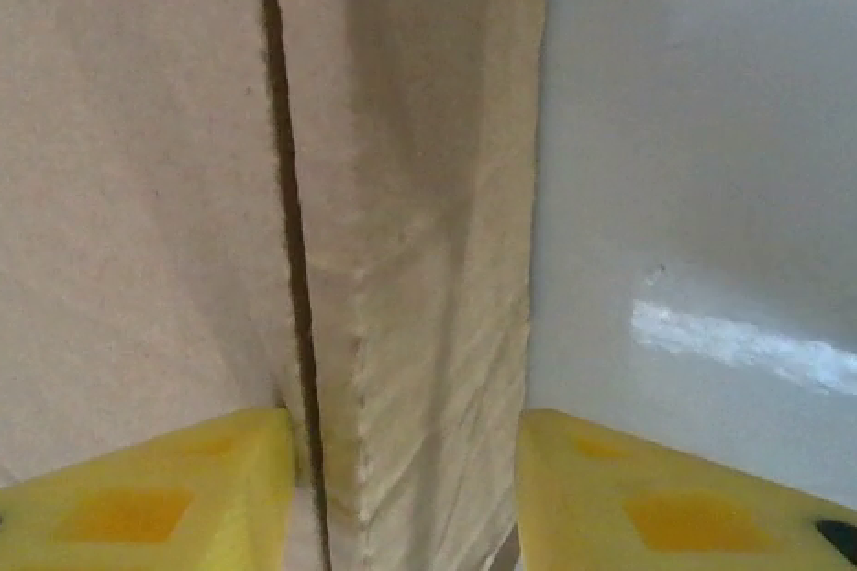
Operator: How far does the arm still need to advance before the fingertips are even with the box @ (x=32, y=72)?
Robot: Roughly 27mm.
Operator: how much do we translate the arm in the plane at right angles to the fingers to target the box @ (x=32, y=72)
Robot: Needs 52mm to the left and 41mm up to point at the box @ (x=32, y=72).
